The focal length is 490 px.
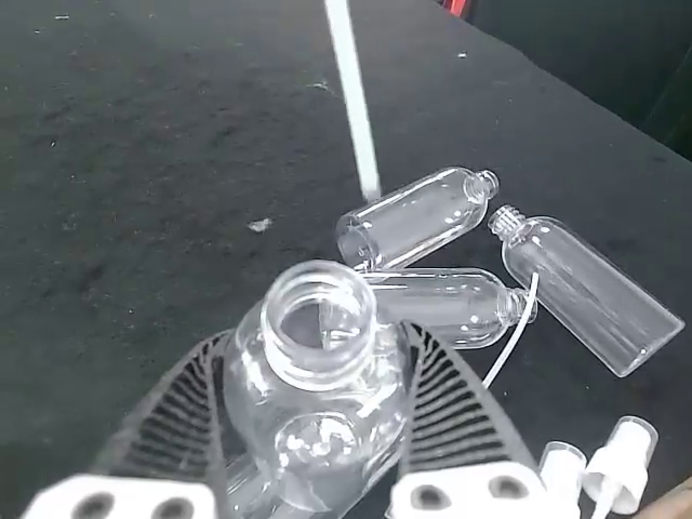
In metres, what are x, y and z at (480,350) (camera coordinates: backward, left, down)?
(-0.246, -0.071, 0.049)

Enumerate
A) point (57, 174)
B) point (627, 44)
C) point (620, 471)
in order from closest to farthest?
1. point (620, 471)
2. point (57, 174)
3. point (627, 44)

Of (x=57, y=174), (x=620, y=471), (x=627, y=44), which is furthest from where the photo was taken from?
(x=627, y=44)

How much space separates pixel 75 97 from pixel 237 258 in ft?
0.553

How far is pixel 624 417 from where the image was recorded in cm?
22.4

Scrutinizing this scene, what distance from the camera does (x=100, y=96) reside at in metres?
0.325

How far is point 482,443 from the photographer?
0.288 ft

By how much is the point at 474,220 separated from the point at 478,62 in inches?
7.61

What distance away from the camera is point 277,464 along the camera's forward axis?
0.365 ft

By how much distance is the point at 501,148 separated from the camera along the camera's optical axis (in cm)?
34.1

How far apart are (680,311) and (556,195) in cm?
9.8

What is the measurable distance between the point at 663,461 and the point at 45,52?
446 millimetres

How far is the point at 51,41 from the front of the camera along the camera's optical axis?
1.172 feet

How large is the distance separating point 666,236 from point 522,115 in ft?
0.425

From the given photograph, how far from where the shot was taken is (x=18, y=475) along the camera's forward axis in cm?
19.2

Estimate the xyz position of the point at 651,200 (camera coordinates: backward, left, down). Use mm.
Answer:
(-332, -211, -36)

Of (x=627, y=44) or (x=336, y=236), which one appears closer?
(x=336, y=236)

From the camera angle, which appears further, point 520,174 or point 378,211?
point 520,174

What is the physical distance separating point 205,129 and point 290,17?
157 mm

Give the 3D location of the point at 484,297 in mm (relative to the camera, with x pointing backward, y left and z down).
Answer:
(-240, -71, 22)

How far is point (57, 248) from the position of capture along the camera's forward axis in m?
0.254

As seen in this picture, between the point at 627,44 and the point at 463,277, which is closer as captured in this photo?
the point at 463,277

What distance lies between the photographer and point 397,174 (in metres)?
0.309
